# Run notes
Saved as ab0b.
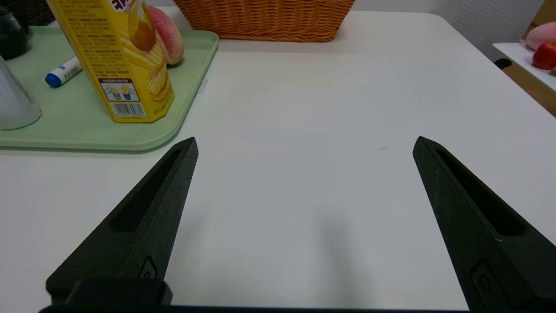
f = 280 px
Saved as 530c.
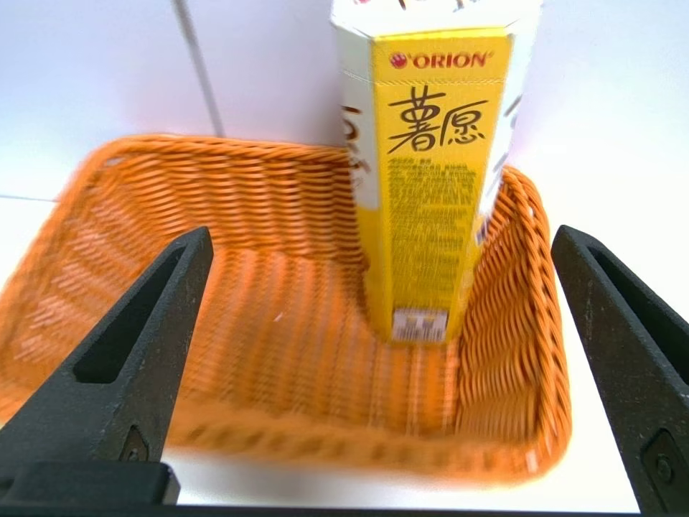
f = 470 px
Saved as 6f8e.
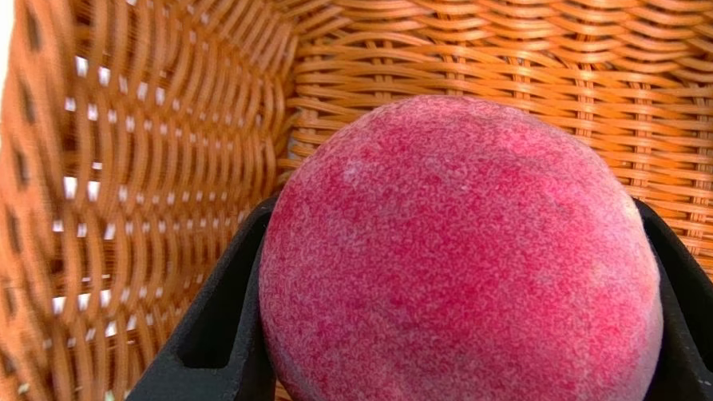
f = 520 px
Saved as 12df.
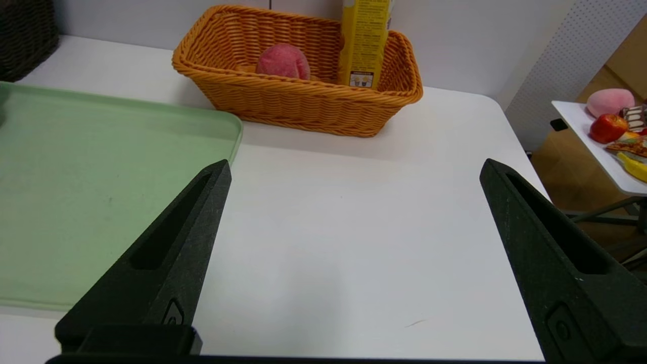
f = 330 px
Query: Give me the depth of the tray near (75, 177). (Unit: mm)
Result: 344
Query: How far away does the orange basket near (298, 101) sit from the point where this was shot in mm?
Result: 395
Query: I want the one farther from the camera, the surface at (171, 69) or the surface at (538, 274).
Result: surface at (171, 69)
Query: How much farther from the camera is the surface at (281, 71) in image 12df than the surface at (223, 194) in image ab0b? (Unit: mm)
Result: 191
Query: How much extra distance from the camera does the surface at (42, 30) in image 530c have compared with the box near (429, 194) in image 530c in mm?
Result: 82
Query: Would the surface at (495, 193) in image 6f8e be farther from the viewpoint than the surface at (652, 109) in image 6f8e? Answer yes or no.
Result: No
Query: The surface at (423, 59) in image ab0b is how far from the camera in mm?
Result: 416
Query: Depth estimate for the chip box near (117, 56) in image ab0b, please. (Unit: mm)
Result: 234
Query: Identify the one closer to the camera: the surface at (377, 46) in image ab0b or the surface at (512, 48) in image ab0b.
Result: surface at (377, 46) in image ab0b
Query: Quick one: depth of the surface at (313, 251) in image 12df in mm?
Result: 324
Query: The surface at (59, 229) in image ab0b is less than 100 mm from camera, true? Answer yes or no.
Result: No
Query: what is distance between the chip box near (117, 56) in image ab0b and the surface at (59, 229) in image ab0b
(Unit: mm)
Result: 141
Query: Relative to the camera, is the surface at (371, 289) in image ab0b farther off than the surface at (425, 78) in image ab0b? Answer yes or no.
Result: No
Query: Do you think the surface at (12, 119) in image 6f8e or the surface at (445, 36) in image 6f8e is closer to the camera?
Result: surface at (12, 119) in image 6f8e
